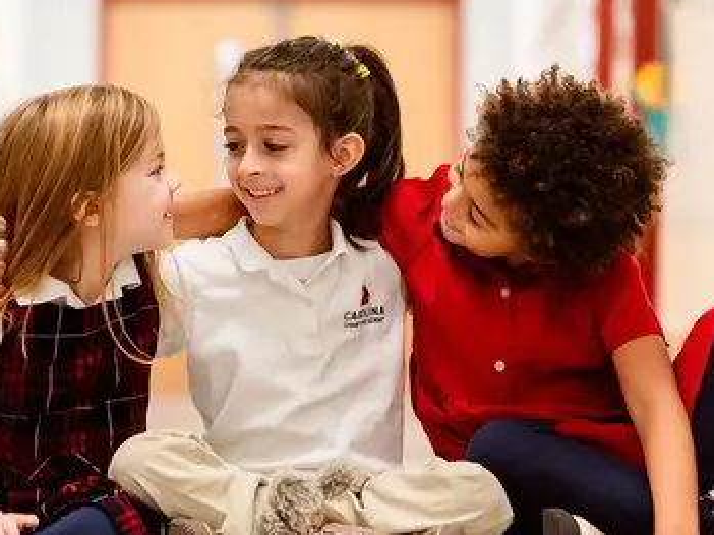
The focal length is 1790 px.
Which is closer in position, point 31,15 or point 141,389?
point 141,389

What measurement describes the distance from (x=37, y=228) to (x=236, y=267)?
10.7 inches

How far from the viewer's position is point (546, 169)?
2.03 m

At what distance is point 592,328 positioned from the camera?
2.13m

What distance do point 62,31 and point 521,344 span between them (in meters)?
7.48

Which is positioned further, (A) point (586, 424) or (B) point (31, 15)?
(B) point (31, 15)

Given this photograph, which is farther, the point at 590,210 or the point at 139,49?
the point at 139,49

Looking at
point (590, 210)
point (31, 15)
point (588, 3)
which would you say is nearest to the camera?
point (590, 210)

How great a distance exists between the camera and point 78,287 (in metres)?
2.16

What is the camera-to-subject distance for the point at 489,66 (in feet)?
31.0

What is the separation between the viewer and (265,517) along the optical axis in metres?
2.06

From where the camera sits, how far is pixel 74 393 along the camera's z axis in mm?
2143

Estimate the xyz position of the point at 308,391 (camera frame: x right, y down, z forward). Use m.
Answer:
(-0.06, 0.15, 2.22)

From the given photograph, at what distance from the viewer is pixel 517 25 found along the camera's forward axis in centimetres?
892

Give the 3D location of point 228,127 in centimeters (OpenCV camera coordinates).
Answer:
(-16, -18, 225)

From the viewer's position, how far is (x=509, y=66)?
368 inches

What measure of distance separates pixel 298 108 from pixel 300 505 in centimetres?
50

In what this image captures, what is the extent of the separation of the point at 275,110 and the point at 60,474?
515 mm

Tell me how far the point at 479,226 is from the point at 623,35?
3987 millimetres

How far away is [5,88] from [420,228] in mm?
6422

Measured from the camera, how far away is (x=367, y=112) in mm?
2307

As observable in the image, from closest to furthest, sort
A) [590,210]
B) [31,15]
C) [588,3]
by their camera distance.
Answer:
[590,210] < [588,3] < [31,15]

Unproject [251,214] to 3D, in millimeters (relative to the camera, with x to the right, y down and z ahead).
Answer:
(-134, -67, 2262)
